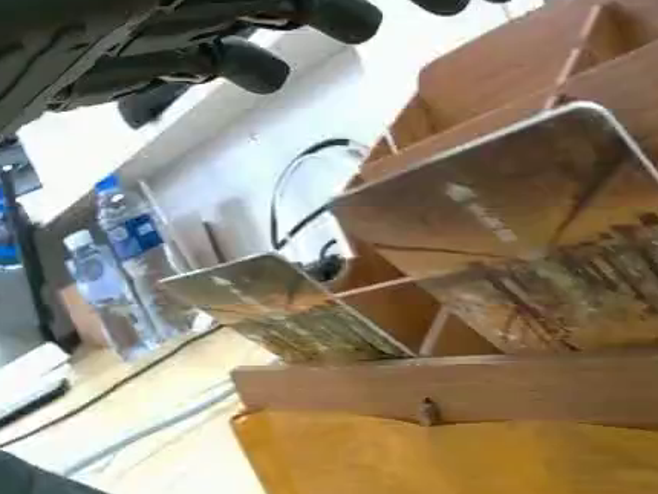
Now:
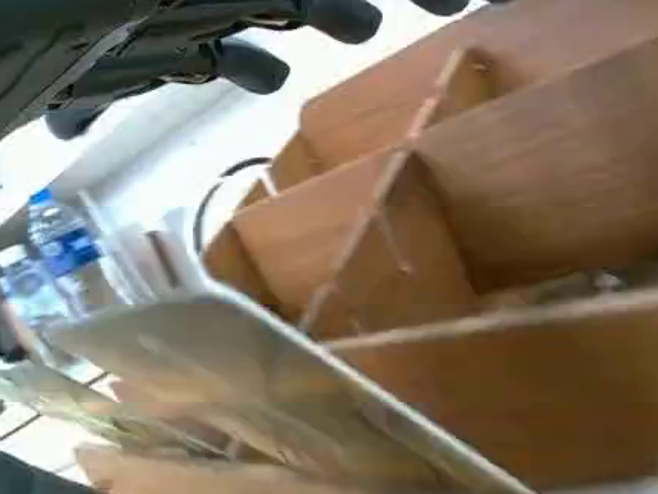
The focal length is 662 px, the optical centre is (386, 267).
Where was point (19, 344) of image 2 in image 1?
[75, 330]
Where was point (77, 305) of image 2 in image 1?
[139, 288]
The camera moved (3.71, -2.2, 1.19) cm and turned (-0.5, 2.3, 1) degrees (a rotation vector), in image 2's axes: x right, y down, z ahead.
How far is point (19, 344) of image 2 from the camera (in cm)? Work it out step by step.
Same point in image 1: (75, 330)
Lens distortion: small
Corrected for the turn = (75, 330) rotated by (0.5, -2.3, -1) degrees = (43, 331)
Disparity in x = 43 - 19 = 24 px
Pixels from centre = 43 - 386 = -343 px
Depth = (focal length * move right - pixels from centre * move ahead) / disparity = (662 * 3.71 - (-343) * 1.19) / 24 = (2456.02 - (-408.17)) / 24 = 2864.19 / 24 = 119.3 cm
